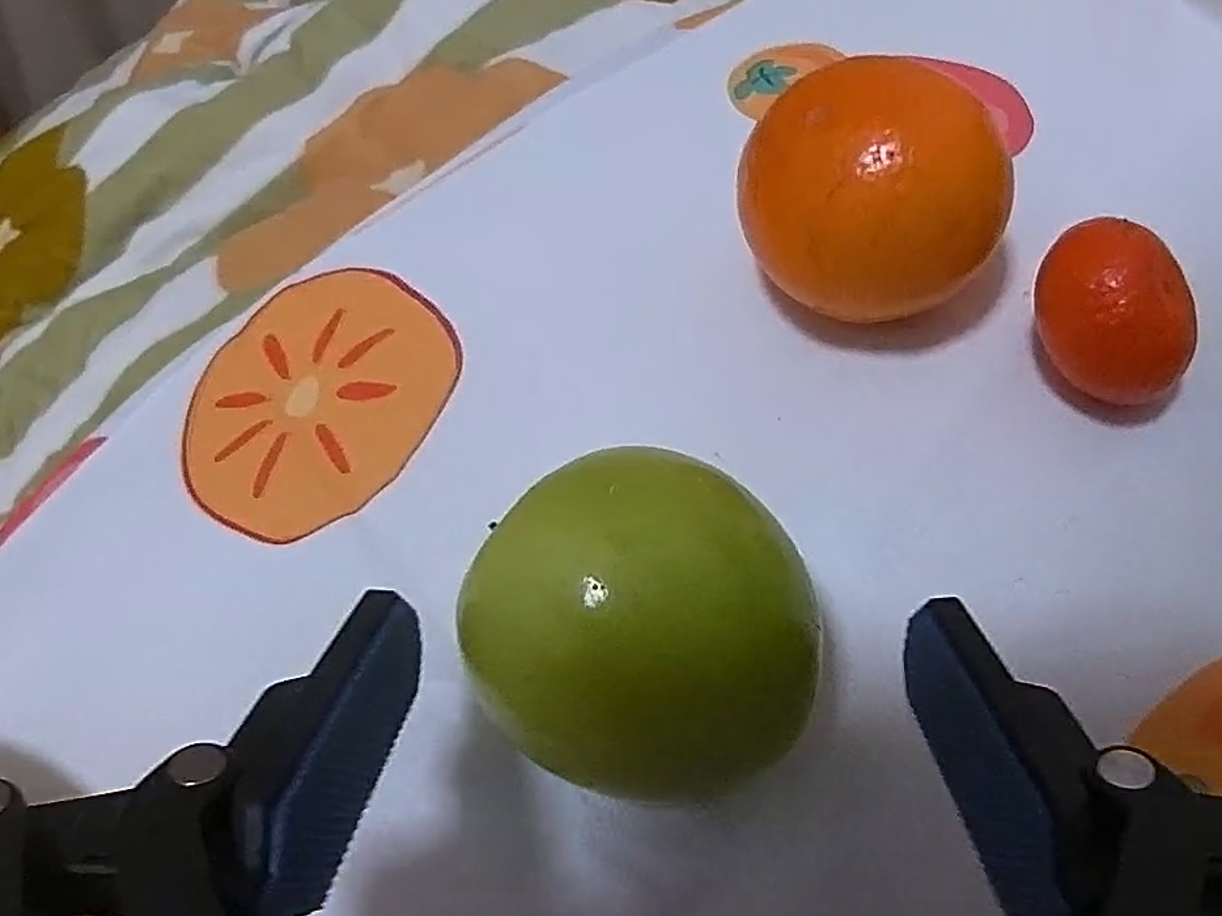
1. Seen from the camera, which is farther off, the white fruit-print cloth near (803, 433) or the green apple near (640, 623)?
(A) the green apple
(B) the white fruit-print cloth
B
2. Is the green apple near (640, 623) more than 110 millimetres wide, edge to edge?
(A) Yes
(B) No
B
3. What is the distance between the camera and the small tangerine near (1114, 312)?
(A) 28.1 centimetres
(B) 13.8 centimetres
B
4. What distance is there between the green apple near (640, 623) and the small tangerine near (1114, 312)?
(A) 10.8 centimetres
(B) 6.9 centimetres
A
